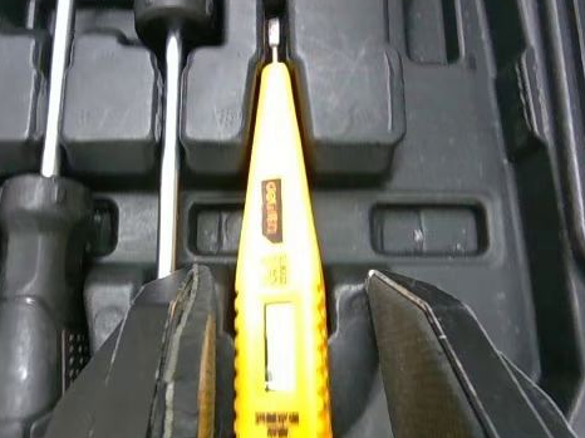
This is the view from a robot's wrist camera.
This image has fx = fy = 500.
sensor-to-yellow voltage tester pen at (276, 201) distance (millimeters) = 99
shallower of the spot at (55, 383) and the spot at (573, 58) = spot at (55, 383)
depth to the spot at (524, 336) (millimeters) = 109
the spot at (74, 78) distance from lens (millimeters) = 103
the spot at (509, 161) depth from viewpoint (millimeters) = 118
the spot at (227, 245) depth estimate (millimeters) = 111
camera-to-spot at (450, 157) distance (millimeters) = 120
